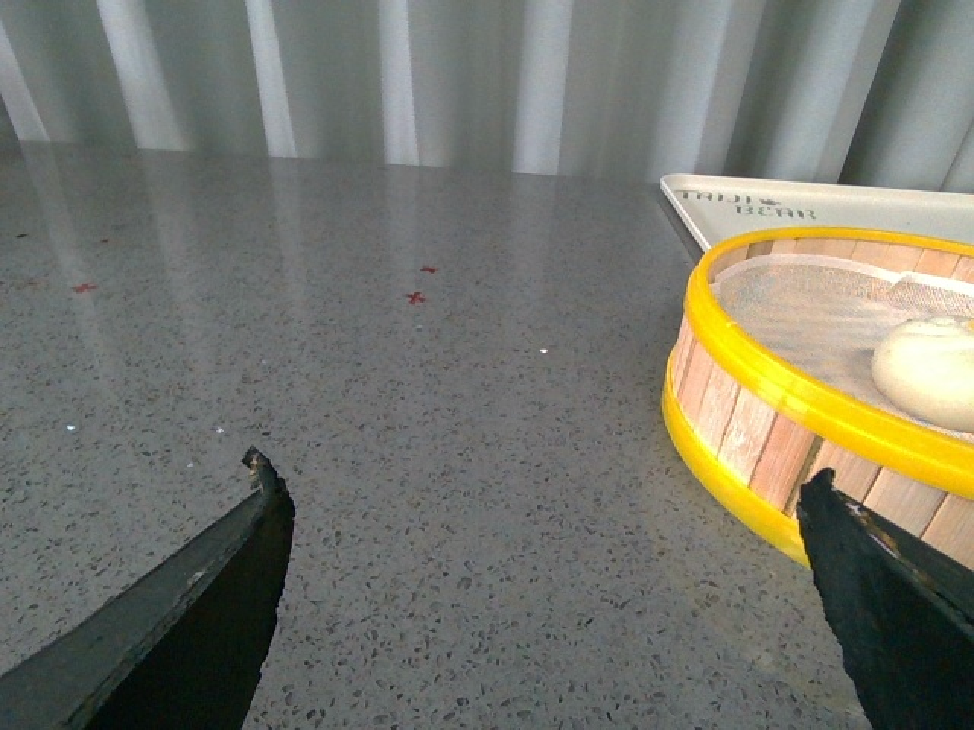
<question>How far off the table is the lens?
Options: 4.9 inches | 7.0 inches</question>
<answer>7.0 inches</answer>
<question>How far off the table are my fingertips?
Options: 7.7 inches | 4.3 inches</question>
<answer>4.3 inches</answer>
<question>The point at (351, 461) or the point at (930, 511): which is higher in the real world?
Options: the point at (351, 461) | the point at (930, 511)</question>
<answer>the point at (930, 511)</answer>
